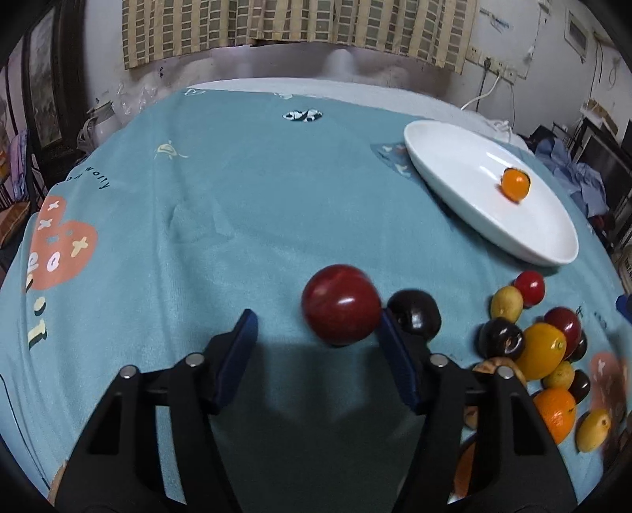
Q1. Could you estimate how far the point at [396, 111] is from the camera (cm)? A rough figure will do. Leave out the unit.
A1. 37

Q2. Could you estimate how far the point at [389, 66] is from the camera (cm)? A rough figure will do. Leave out the unit.
A2. 77

Q3. Could you estimate how far the point at [448, 313] is from the camera (cm)? A rough figure will do. Leave out the unit.
A3. 13

Q4. Could you estimate how far the point at [245, 322] is from the camera (cm)? A rough figure will do. Leave out the unit.
A4. 10

Q5. Could you estimate how far the point at [303, 420] is from the camera (cm)? A rough figure will do. Leave out the unit.
A5. 9

Q6. Could you estimate how far the point at [199, 220] is from the camera (cm)? A rough figure will do. Leave out the unit.
A6. 16

Q7. Tell me the distance from the viewpoint to the point at [305, 120]. Give it in cm. A rough figure will do. Leave out the unit.
A7. 28

